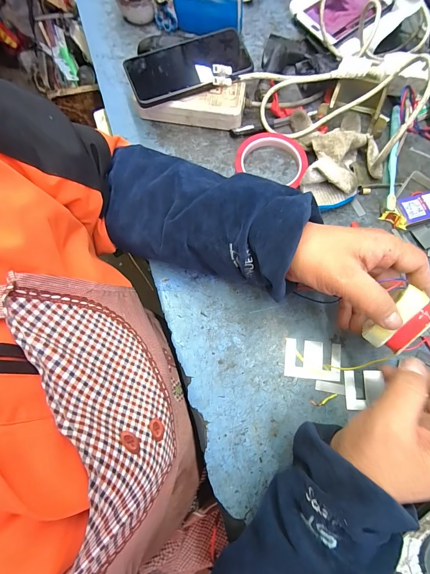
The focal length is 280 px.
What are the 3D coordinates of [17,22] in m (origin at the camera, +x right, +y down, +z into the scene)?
(-0.898, -1.211, 1.607)

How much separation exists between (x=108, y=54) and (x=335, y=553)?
678mm

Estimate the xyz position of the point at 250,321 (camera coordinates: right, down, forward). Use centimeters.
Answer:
(4.6, 4.7, 33.9)

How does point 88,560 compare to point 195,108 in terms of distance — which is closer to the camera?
point 88,560

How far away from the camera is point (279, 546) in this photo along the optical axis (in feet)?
0.61

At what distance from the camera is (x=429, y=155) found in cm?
39.9

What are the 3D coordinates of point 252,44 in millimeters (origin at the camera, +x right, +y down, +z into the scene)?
(68, -385, 503)

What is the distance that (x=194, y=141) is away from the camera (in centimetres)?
43.8

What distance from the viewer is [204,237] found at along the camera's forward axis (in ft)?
0.90

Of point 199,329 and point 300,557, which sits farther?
point 199,329

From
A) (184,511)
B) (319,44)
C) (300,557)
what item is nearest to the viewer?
(300,557)

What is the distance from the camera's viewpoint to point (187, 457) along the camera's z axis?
317 millimetres

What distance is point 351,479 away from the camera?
0.555ft

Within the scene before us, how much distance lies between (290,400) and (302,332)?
0.271 ft

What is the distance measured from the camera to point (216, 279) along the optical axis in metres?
0.36

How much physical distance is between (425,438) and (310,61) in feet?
1.69

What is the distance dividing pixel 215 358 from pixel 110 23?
56.5cm

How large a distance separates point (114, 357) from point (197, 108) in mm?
358

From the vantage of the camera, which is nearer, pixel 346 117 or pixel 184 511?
pixel 184 511

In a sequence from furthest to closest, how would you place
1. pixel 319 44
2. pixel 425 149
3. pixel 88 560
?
pixel 319 44
pixel 425 149
pixel 88 560

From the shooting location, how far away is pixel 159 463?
0.20 metres

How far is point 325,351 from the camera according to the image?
31.9 cm

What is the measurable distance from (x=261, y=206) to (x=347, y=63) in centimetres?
30.2
